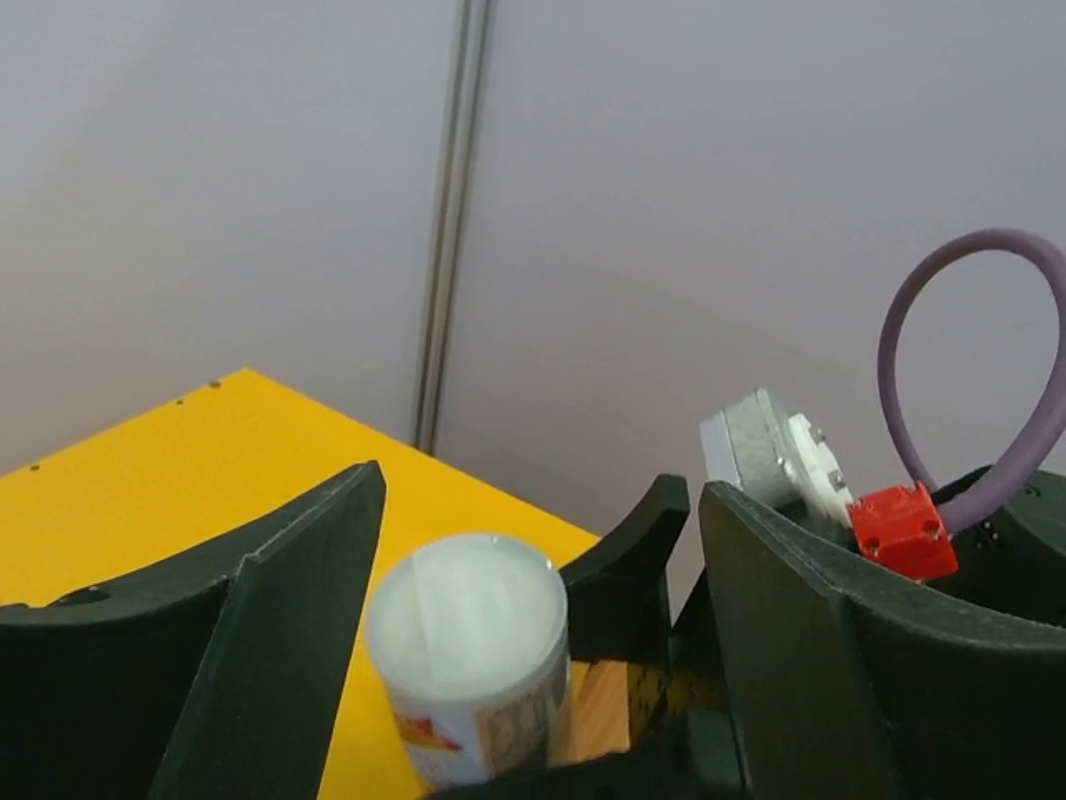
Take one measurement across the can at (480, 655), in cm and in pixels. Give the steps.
True span ≈ 5.8 cm
Edge pixels: (382, 681), (566, 633)
Span in pixels = √((566 − 382)² + (681 − 633)²) = 190 px
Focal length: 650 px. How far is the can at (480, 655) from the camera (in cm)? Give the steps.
Distance = focal length × true span / span in pixels = 650 × 5.8 / 190 = 19.8 cm
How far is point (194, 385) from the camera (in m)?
0.588
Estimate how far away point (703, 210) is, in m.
0.637
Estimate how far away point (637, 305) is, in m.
0.712
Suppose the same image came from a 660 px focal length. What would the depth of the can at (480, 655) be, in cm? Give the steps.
Distance = focal length × true span / span in pixels = 660 × 5.8 / 190 = 20.1 cm
